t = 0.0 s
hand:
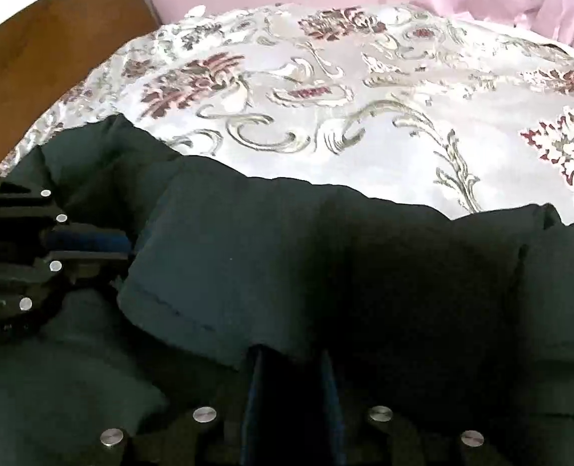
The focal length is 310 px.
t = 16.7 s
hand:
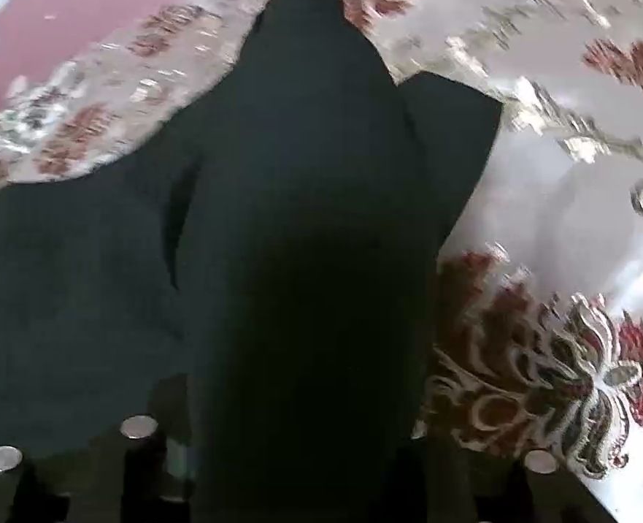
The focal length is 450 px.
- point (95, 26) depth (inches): 43
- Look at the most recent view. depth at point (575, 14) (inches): 12
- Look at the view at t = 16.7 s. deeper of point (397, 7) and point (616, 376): point (397, 7)
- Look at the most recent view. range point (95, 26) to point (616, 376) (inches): 57
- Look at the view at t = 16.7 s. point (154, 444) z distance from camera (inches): 3
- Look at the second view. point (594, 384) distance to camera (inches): 6
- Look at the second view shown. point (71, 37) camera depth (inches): 44
